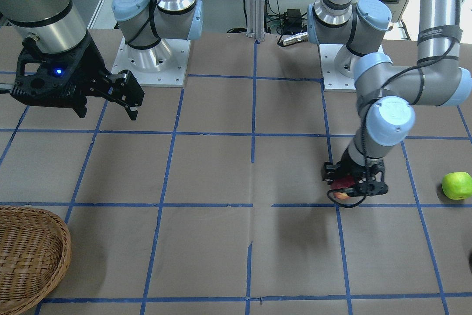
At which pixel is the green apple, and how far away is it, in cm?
(455, 185), 84.0 cm
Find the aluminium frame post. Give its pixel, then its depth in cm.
(255, 8), 108.7 cm
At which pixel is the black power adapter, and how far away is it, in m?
(293, 18), 2.229 m
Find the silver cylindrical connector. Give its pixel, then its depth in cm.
(299, 38), 117.7 cm
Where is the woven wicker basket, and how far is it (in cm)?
(33, 246), 75.3 cm
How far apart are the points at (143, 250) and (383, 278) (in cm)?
61.3
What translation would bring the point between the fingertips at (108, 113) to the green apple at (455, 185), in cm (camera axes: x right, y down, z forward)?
80.2, 15.5, 28.2
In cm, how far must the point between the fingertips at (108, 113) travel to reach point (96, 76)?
11.0
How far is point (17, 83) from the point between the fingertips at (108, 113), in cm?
18.1
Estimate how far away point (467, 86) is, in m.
0.582
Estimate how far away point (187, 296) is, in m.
0.729
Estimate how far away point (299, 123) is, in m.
1.001
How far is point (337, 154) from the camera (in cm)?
94.7
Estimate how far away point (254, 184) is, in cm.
88.2
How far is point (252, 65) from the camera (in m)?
1.117
